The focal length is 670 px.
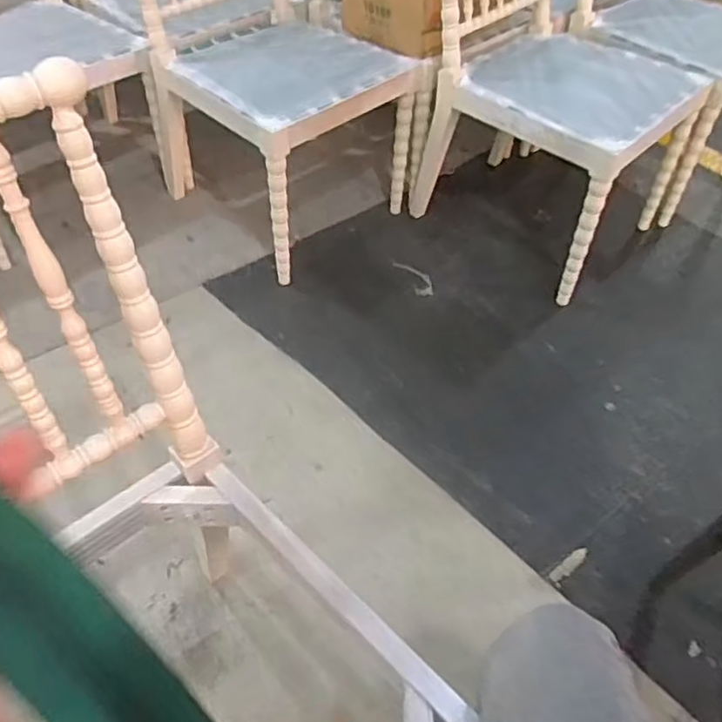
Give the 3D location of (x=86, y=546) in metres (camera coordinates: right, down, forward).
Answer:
(-0.307, 0.206, 0.758)

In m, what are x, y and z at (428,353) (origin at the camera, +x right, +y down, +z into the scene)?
(0.156, -0.021, 1.547)

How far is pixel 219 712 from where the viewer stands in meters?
1.041

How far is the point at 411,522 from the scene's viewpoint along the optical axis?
122.0 cm

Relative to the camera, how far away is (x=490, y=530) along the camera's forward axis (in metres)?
1.221

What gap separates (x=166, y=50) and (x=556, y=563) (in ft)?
4.402

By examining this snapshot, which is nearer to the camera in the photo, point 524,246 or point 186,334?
point 186,334

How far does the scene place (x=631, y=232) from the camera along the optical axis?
1.787m

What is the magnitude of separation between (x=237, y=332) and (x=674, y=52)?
1.212m

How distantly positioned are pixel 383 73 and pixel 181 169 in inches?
23.97

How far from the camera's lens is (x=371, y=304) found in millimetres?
1613

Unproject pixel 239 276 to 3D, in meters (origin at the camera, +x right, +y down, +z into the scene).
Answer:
(-0.316, -0.220, 1.710)

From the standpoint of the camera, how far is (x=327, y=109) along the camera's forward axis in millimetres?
1358

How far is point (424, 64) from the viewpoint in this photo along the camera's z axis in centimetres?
148.8

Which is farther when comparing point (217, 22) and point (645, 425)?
point (217, 22)

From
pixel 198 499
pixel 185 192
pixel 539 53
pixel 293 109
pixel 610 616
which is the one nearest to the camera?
pixel 198 499

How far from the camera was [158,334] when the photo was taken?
0.677 meters

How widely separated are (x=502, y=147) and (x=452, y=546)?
1.255 metres

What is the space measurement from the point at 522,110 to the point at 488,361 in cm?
54.7

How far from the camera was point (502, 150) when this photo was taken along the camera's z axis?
6.440 ft

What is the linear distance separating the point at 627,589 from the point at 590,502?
0.574 feet

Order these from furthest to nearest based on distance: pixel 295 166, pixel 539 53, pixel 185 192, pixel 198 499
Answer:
1. pixel 295 166
2. pixel 185 192
3. pixel 539 53
4. pixel 198 499

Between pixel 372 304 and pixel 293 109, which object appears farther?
pixel 372 304
